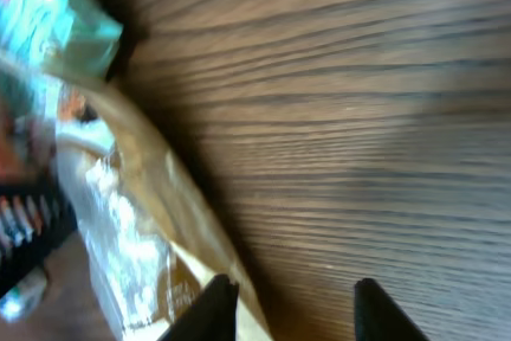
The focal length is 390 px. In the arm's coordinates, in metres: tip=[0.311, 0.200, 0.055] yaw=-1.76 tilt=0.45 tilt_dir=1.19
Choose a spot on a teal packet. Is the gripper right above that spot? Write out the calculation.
Teal packet: at (39, 21)
Spot straight below the gripper: (377, 194)
Offset right in the picture ≈ -0.139 m
Offset up in the picture ≈ 0.063 m
Picture right, in the arm's axes = (cos(yaw), sin(yaw)) = (cos(-1.76), sin(-1.76)) = (-0.188, -0.982)
Picture up, in the arm's axes = (-sin(yaw), cos(yaw)) = (0.982, -0.188)
Move = offset right × picture right + offset up × picture up = -0.139 × (-0.188, -0.982) + 0.063 × (0.982, -0.188) = (0.088, 0.125) m
Goal = tip + move = (0.311, 0.200) + (0.088, 0.125) = (0.399, 0.325) m
Distance to move = √(0.088² + 0.125²) = 0.153 m
Lined up (within 0.02 m)? 0.153 ≥ 0.02, so no
